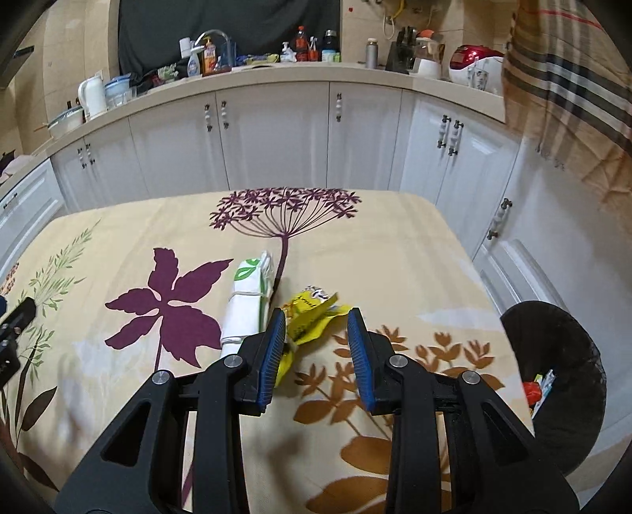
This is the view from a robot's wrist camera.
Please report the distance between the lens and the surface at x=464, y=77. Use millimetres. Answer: Depth: 613 millimetres.
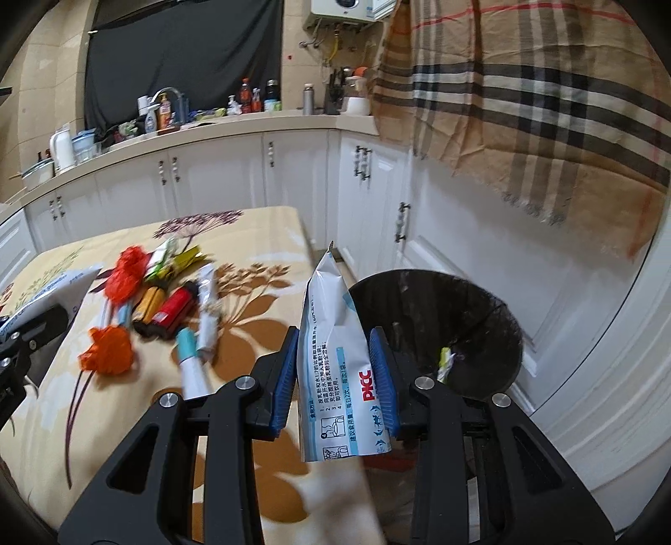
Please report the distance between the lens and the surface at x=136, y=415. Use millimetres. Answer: Depth: 129 millimetres.
